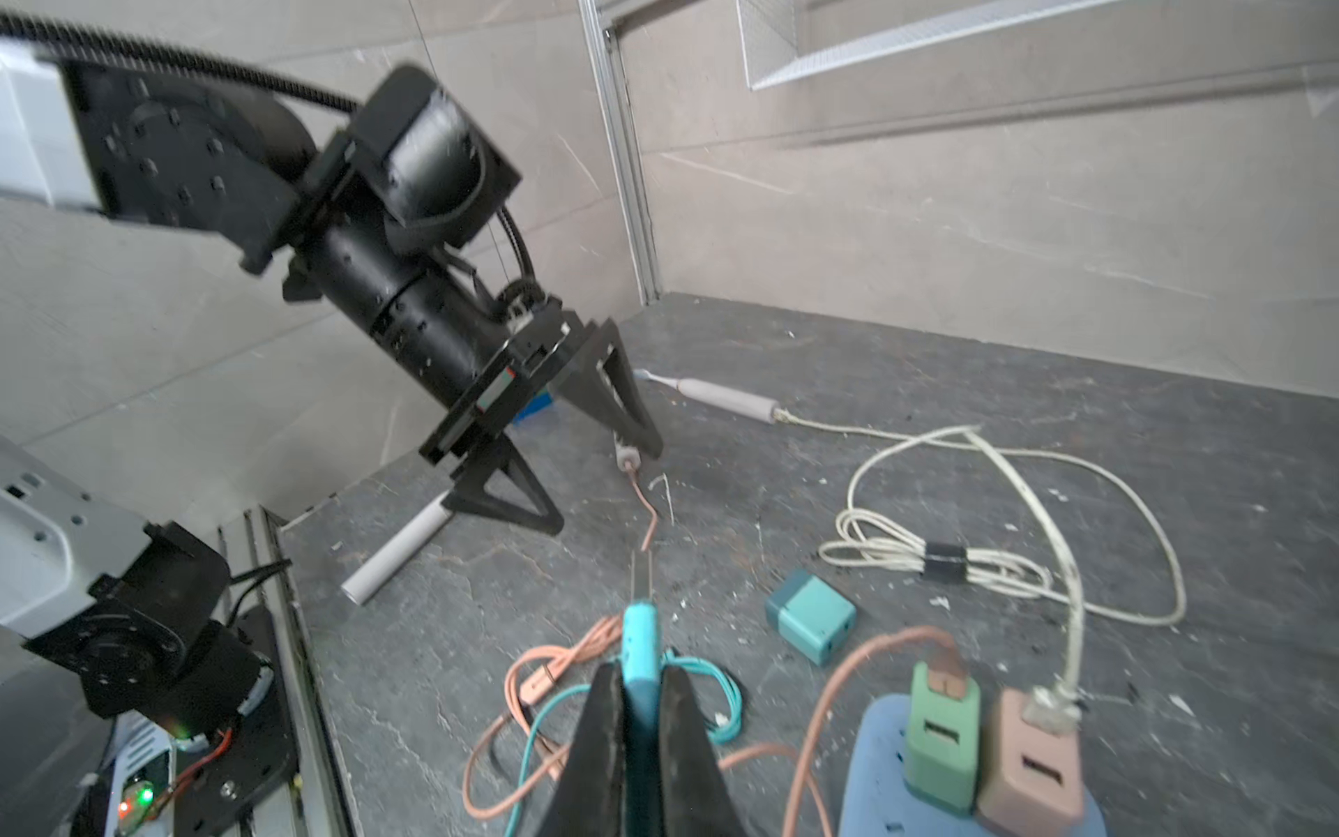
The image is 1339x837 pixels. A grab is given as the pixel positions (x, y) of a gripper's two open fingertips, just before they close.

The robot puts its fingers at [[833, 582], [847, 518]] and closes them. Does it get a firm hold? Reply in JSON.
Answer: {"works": false, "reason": "off_balance"}

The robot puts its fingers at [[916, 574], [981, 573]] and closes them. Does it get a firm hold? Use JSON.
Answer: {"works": false, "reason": "too_narrow"}

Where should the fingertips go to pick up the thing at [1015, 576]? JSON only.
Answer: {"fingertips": [[918, 601], [919, 529]]}

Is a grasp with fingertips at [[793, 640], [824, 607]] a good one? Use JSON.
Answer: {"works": false, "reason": "too_narrow"}

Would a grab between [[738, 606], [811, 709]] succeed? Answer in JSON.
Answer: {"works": false, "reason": "slips"}

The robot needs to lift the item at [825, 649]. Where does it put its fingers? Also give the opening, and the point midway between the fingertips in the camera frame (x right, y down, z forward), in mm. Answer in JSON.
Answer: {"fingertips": [[770, 584], [854, 675]], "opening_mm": 79, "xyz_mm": [112, 132, 322]}

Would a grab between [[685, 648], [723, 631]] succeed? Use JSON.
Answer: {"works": false, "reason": "misses"}

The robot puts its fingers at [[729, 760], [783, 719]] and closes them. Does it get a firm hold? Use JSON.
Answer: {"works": false, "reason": "misses"}

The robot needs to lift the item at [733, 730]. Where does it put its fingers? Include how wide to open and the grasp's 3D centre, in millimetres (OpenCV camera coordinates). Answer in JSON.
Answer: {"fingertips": [[710, 704], [751, 683]], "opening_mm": 30, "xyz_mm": [55, 164, 300]}

